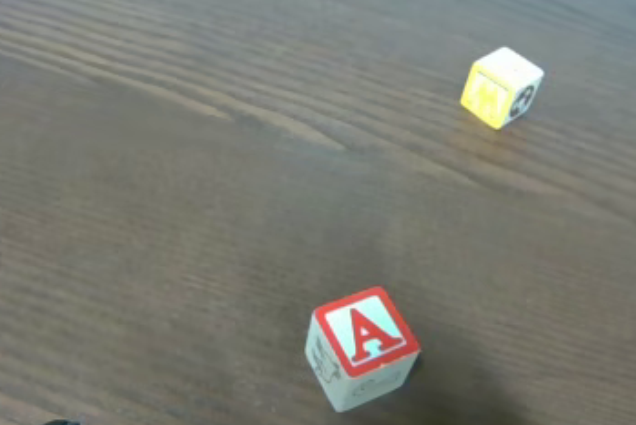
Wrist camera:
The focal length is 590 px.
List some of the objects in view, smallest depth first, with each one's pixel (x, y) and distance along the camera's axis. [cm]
- red letter block: [359, 349]; 20.5 cm
- yellow letter block: [500, 86]; 32.7 cm

